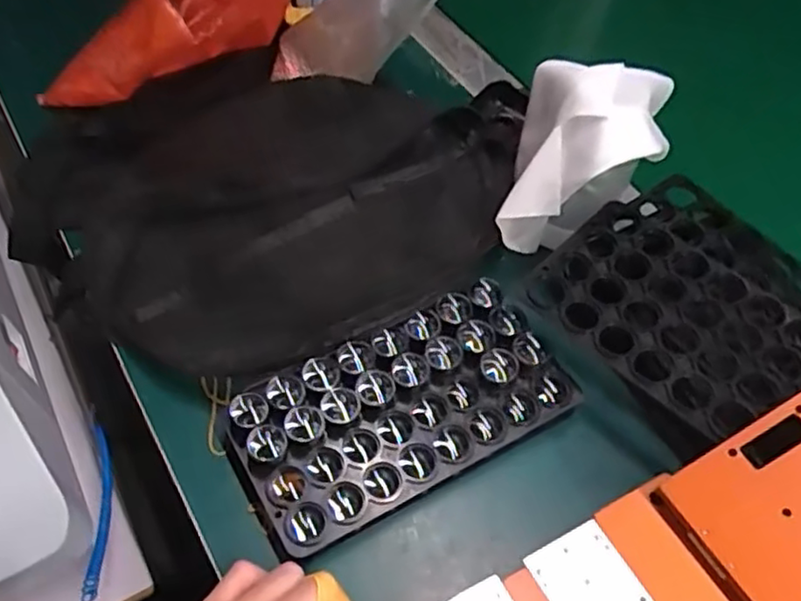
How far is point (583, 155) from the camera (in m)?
0.393
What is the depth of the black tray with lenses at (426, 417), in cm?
39.5
